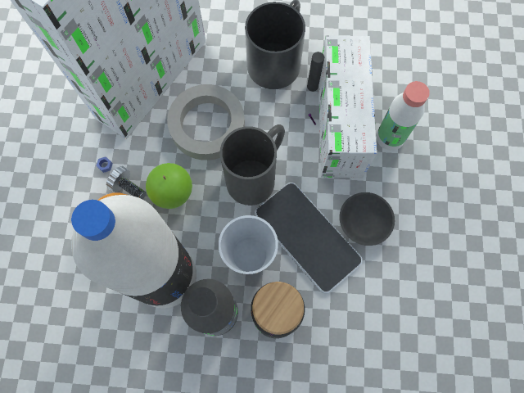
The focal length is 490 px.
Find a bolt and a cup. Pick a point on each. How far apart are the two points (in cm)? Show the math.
Bolt: at (124, 182), depth ~ 69.7 cm
Cup: at (248, 244), depth ~ 69.3 cm
Difference in the image plane ~ 19.6 cm
Depth difference = 69.7 - 69.3 = 0.4 cm
Distance = sqrt(difference in the image plane**2 + depth difference**2) = sqrt(19.6**2 + 0.4**2) = 19.6 cm
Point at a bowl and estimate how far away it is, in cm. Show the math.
Location: (367, 219)
Edge pixels: (340, 219), (394, 219)
Size in the image = 394 - 340 = 54 px
Real size ~ 7.5 cm
Depth = focal length * real size / size in the image = 490 * 7.5 / 54 = 68.1 cm
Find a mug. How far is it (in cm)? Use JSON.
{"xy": [250, 160], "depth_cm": 73.1}
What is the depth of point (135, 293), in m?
0.505
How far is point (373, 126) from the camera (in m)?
0.648
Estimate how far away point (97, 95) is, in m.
0.623
